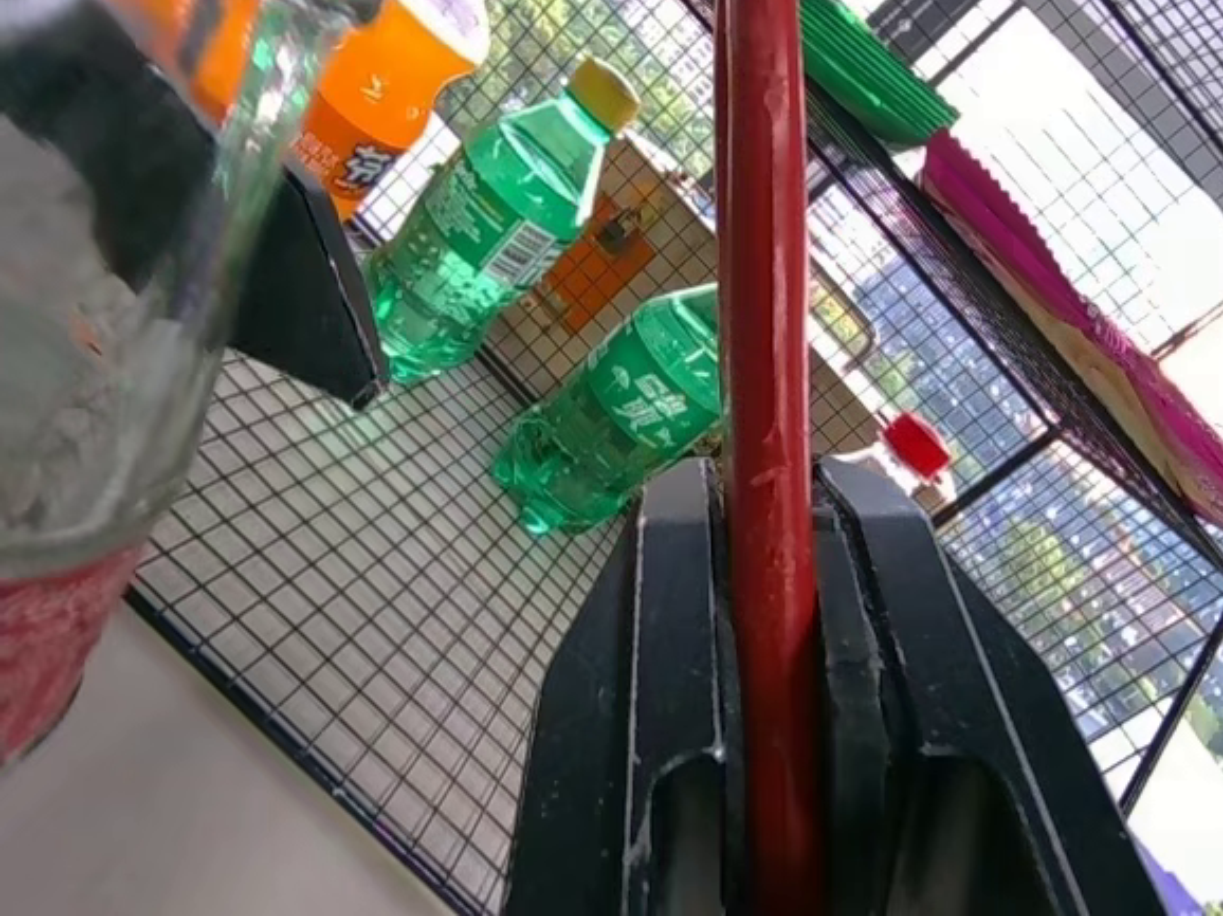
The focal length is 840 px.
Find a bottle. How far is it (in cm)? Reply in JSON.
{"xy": [496, 216], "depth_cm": 32.1}
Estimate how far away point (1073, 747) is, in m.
0.059
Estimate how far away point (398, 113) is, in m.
0.335
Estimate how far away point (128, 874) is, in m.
0.163
